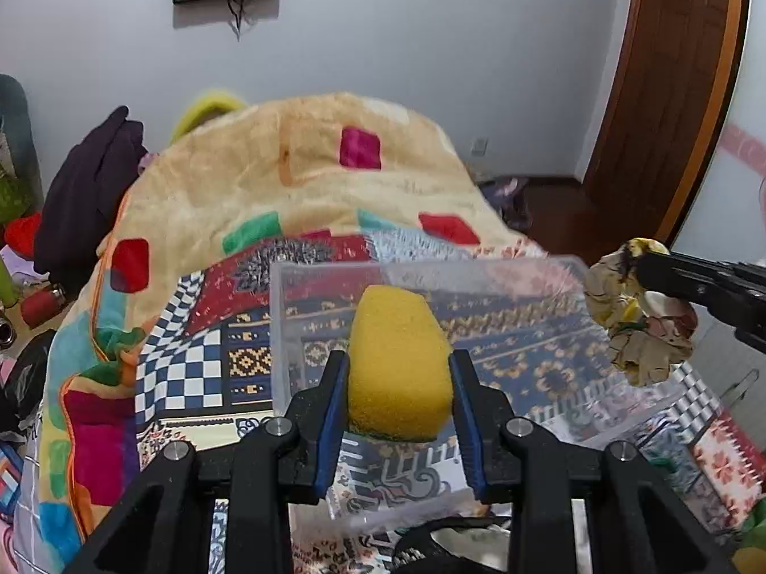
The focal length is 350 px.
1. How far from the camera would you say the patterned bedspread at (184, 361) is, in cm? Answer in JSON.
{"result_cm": 22.2}
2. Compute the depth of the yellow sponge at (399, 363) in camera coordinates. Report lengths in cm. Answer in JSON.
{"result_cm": 10.8}
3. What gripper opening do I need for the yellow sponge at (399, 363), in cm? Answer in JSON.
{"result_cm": 3.2}
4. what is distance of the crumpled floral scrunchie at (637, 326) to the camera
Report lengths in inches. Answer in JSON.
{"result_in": 5.8}
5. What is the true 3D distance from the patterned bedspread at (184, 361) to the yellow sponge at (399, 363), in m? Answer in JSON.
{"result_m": 0.203}
